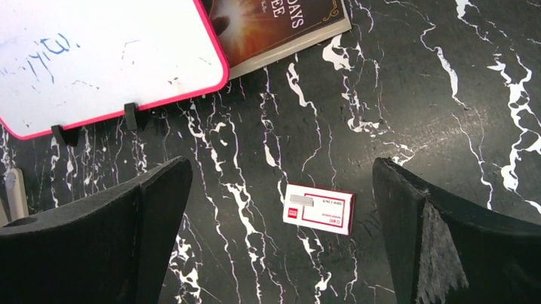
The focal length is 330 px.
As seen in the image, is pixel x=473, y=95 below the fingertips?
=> No.
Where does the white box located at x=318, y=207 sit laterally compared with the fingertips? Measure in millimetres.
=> About 31 millimetres right.
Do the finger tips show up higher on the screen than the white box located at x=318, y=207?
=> Yes.
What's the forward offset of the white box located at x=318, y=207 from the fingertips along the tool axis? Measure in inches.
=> 2.4 inches.
